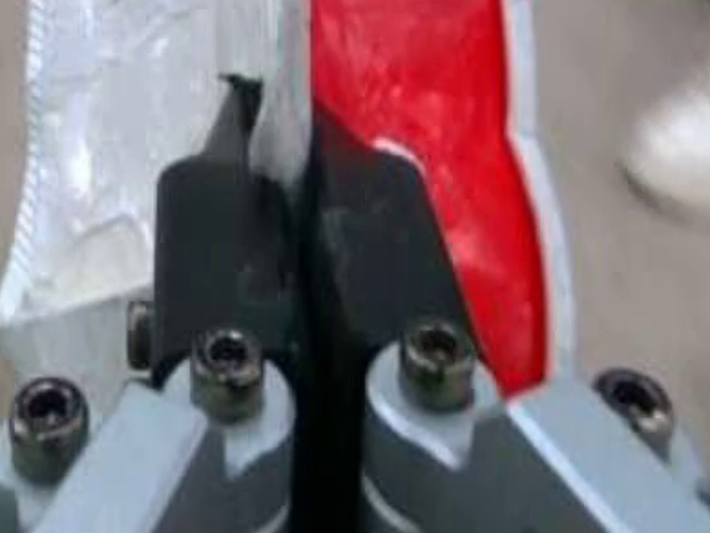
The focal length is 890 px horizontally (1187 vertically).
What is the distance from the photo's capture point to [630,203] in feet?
3.274

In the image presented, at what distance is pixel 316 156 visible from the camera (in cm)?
12.3

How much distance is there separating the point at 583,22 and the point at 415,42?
3.963ft

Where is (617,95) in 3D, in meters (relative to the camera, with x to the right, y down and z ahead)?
(0.318, -0.162, 1.164)

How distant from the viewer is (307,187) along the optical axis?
122mm

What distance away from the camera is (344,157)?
0.122 meters

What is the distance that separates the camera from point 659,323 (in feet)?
2.843

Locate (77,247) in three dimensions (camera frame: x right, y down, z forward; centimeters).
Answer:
(-5.7, -0.3, 17.7)

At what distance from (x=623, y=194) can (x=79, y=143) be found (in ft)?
2.957

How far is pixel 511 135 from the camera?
0.164m

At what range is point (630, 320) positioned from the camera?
864 mm

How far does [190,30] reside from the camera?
16.2 centimetres

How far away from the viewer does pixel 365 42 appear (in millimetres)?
155

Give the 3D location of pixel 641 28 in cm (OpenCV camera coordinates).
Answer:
(39.5, -25.5, 132.3)
